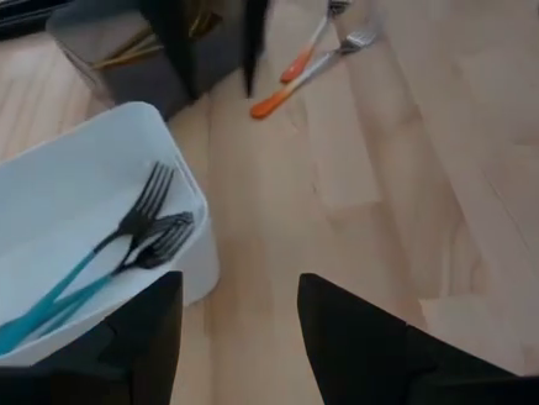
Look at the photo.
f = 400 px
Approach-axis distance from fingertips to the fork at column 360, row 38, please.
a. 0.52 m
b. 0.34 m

b.

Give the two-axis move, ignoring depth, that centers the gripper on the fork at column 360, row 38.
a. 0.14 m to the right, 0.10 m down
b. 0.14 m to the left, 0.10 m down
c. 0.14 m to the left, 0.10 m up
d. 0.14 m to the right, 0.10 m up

d.

